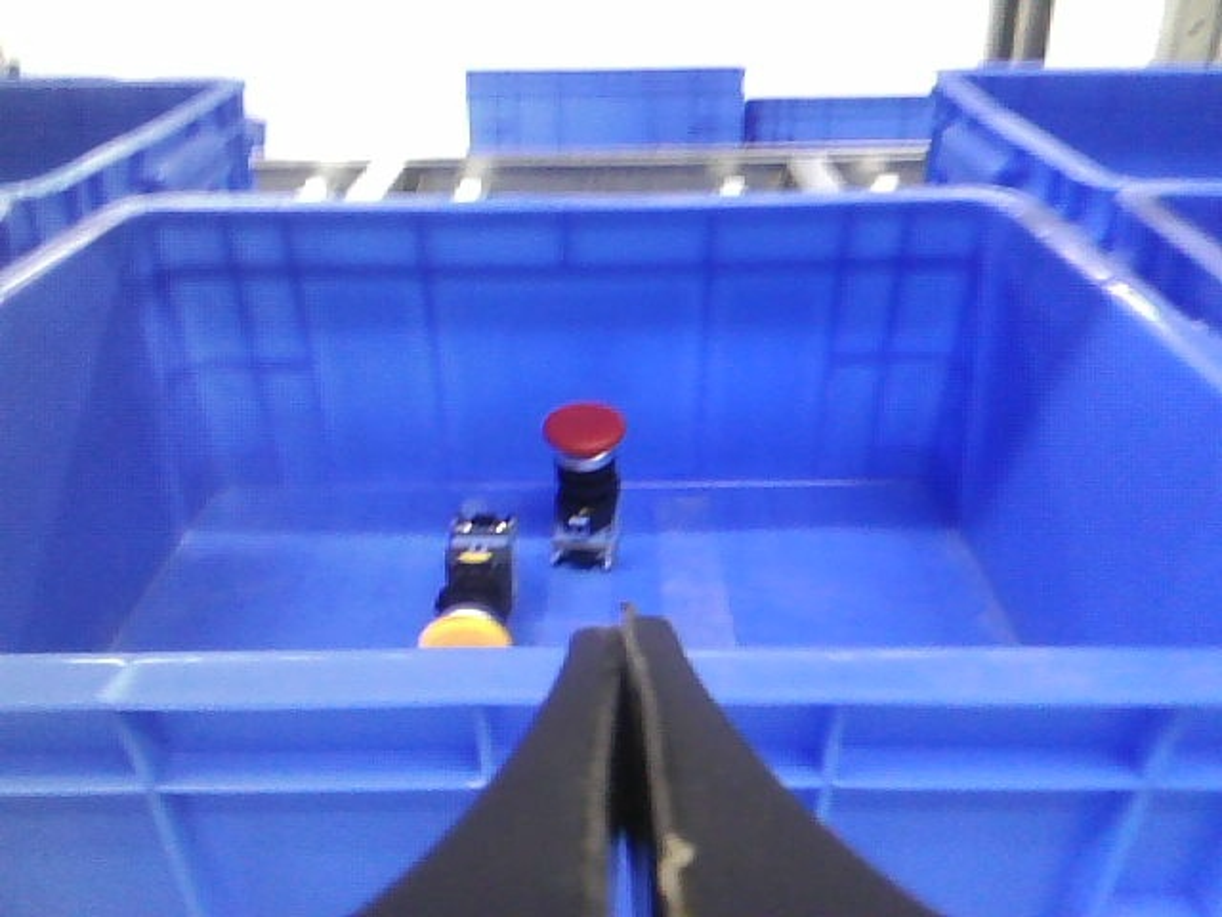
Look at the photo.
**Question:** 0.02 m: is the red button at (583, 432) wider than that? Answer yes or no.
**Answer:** Yes

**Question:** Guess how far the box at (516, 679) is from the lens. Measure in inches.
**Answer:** 7.0 in

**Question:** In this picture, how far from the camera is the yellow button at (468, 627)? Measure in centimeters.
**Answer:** 38.5 cm

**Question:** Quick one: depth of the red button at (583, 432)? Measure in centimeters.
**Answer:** 42.8 cm

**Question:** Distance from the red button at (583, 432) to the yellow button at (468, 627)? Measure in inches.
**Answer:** 4.0 in

